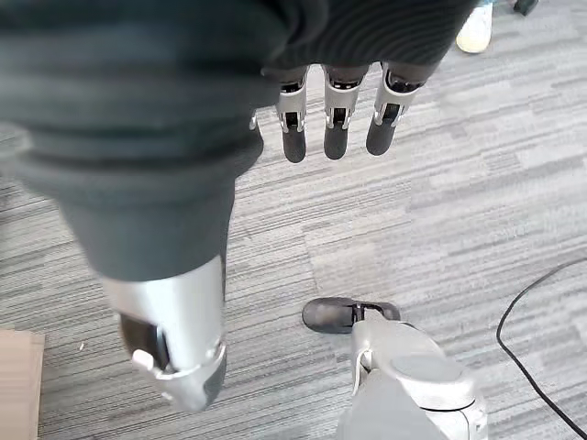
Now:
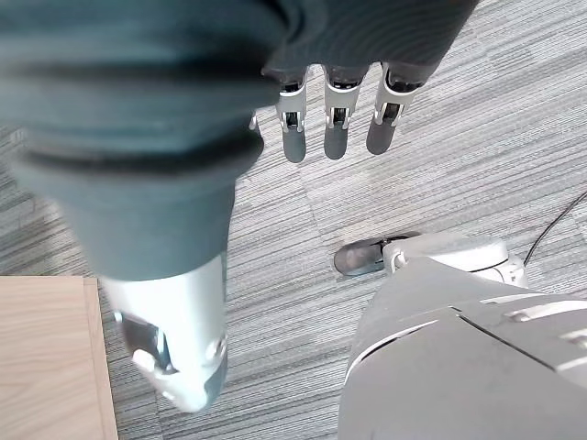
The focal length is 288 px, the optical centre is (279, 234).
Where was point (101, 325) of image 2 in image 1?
[38, 397]
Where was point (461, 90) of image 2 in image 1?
[459, 181]
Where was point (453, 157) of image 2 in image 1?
[454, 240]
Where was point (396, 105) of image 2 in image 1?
on the gripper
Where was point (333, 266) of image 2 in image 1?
[334, 342]
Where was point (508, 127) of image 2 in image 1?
[502, 219]
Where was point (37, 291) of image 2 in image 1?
out of view
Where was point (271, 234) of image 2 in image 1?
[267, 299]
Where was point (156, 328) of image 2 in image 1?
on the gripper
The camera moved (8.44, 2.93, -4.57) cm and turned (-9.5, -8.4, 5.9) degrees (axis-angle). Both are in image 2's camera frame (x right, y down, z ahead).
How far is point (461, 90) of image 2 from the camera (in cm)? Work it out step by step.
In image 1: (459, 181)
Lens distortion: small
Without the rotation = (459, 181) rotated by (9.5, 8.4, -5.9) degrees = (526, 96)
Parallax in x = 526 − 461 = 65 px
Pixels from centre = 526 − 279 = 247 px
Depth = (focal length × move right − pixels from centre × move ahead) / parallax = (288 × 8.44 − 247 × (-4.57)) / 65 = (2430.72 − (-1128.79)) / 65 = 3559.51 / 65 = 54.8 cm
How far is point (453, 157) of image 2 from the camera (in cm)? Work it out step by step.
In image 1: (454, 240)
Lens distortion: small
Without the rotation = (454, 240) rotated by (9.5, 8.4, -5.9) degrees = (519, 167)
Parallax in x = 519 − 453 = 66 px
Pixels from centre = 519 − 279 = 240 px
Depth = (focal length × move right − pixels from centre × move ahead) / parallax = (288 × 8.44 − 240 × (-4.57)) / 66 = (2430.72 − (-1096.8)) / 66 = 3527.52 / 66 = 53.4 cm
